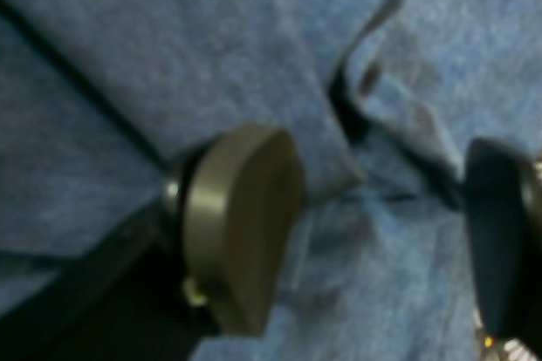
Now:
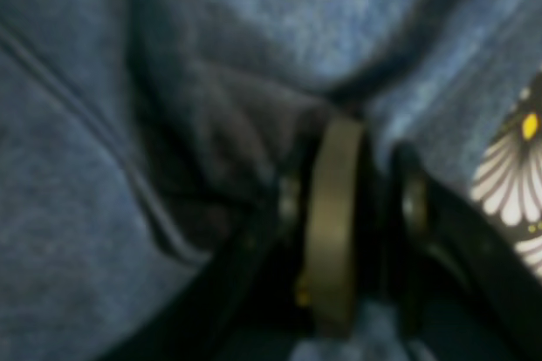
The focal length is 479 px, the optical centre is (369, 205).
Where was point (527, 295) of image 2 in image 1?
on the gripper
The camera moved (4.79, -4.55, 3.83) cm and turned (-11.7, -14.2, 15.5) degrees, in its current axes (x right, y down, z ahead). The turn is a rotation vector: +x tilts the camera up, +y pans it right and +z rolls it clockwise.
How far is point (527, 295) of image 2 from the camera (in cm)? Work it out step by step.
Match in image 1: it moves with the camera, so can't triangulate
Depth ≈ 7.0 cm
